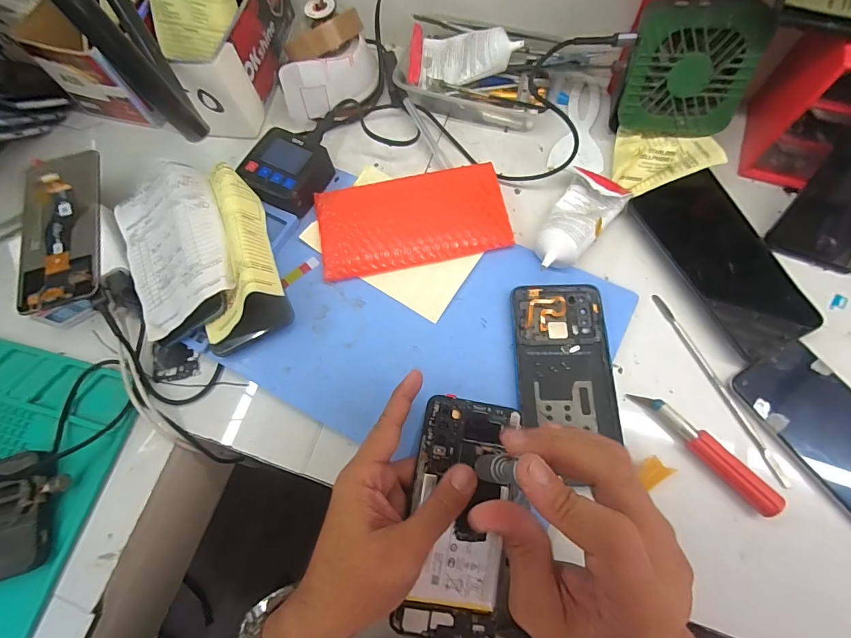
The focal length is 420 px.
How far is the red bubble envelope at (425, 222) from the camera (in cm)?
39.1
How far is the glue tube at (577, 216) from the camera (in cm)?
37.4
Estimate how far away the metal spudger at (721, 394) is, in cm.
33.7
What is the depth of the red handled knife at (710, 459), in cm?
31.3
